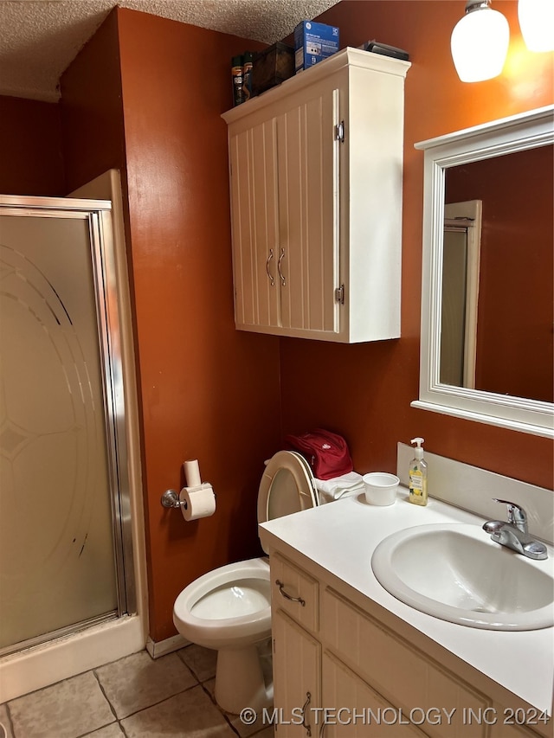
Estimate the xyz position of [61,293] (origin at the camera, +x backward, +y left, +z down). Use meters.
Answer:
(-1.98, 0.79, -0.28)

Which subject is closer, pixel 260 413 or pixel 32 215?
pixel 32 215

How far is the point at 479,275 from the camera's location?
1508mm

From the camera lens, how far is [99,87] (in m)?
2.08

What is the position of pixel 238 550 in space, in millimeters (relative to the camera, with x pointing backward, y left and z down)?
(-2402, 171, 807)

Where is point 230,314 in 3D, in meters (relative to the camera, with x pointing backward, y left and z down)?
(-2.25, 0.19, -0.23)

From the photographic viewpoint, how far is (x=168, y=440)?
2139 millimetres

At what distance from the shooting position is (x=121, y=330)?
2084mm

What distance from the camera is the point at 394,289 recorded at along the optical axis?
1.72m

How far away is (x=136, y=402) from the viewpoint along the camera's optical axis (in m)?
2.12

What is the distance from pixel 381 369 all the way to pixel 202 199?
0.96 metres

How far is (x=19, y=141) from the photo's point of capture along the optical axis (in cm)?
255

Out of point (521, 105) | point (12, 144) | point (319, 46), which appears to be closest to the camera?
point (521, 105)

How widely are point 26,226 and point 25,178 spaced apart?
868 mm

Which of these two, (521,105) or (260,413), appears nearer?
(521,105)

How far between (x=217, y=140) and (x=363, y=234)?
842 millimetres

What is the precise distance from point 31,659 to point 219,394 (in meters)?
1.21

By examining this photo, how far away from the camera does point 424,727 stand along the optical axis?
3.58 ft

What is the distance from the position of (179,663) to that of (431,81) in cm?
224

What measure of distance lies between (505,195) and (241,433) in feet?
4.60

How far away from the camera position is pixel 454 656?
100 cm

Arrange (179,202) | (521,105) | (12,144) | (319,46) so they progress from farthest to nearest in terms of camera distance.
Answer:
(12,144) > (179,202) > (319,46) > (521,105)

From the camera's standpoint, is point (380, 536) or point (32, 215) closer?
point (380, 536)
